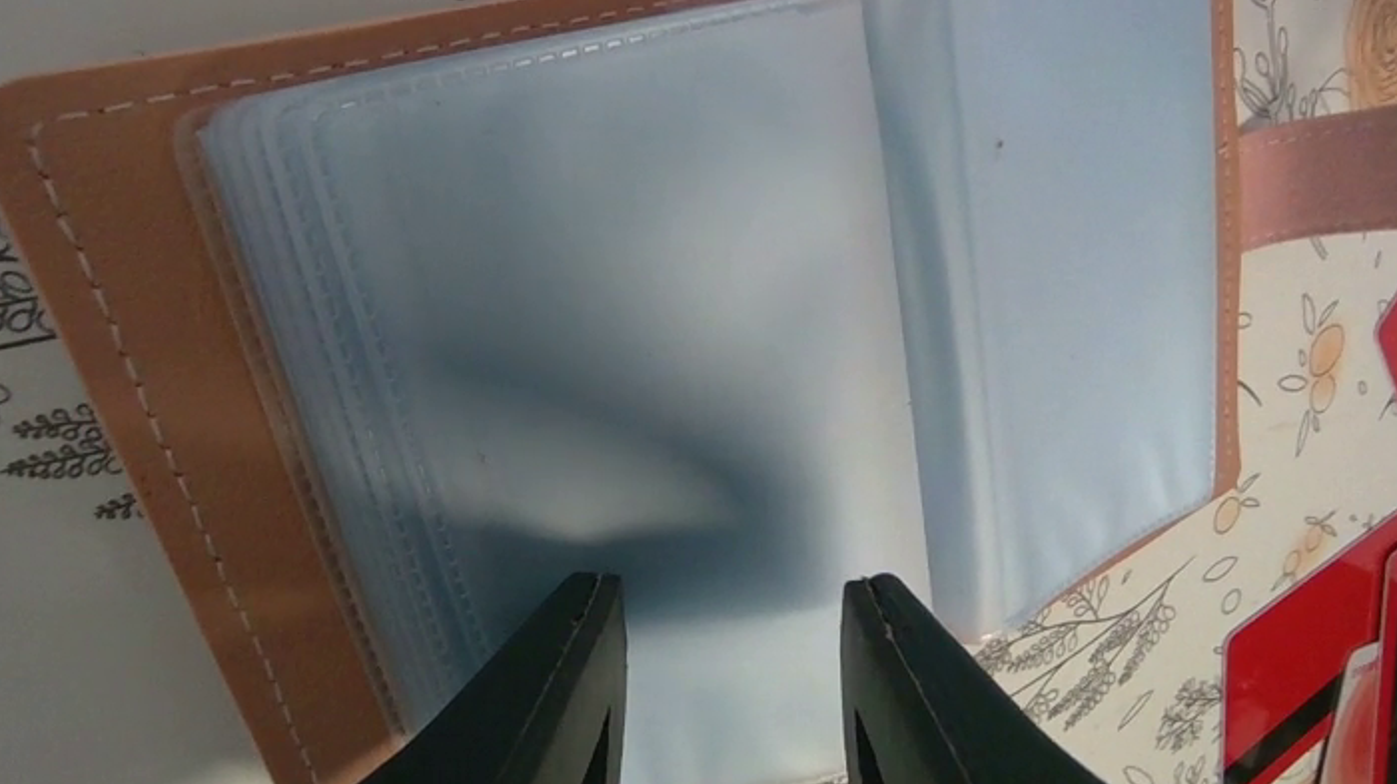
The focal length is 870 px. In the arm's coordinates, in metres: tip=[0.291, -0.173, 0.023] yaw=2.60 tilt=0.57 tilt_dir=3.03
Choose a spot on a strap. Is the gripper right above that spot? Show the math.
Strap: pixel (1360, 170)
Spot straight below the gripper: (702, 588)
Gap right in the image ≈ 0.118 m
Gap up in the image ≈ 0.044 m
Image right, in the arm's axes = (cos(yaw), sin(yaw)) = (cos(2.60), sin(2.60)) = (-0.857, 0.516)
Image up, in the arm's axes = (-sin(yaw), cos(yaw)) = (-0.516, -0.857)
Move = gap right · image right + gap up · image up = 0.118 · (-0.857, 0.516) + 0.044 · (-0.516, -0.857) = (-0.124, 0.023) m
Target = tip + move = (0.291, -0.173) + (-0.124, 0.023) = (0.167, -0.150) m
Distance to move = √((-0.124)² + 0.023²) = 0.126 m
Lined up (within 0.02 m)? 0.126 ≥ 0.02, so no
